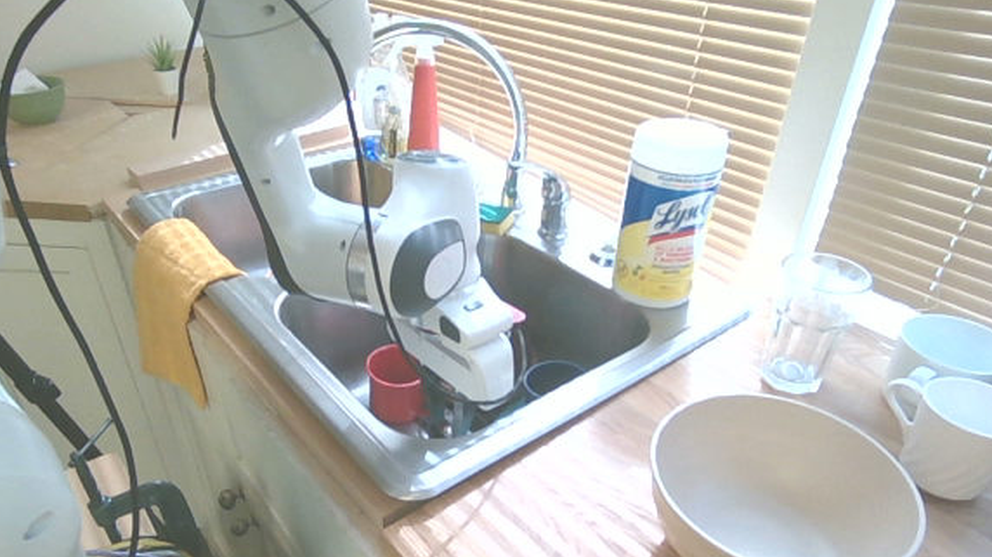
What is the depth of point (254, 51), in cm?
40.9
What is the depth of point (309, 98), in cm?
43.9
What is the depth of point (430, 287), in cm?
60.4
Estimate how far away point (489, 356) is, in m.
0.691
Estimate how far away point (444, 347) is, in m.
0.748
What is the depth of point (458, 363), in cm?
73.2
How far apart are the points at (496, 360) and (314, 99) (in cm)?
33.7
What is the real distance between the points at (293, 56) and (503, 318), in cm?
34.9
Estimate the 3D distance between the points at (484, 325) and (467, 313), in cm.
2.2
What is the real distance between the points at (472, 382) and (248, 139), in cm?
33.6
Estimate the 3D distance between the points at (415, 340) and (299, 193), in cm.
25.0
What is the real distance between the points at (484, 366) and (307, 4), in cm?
38.6
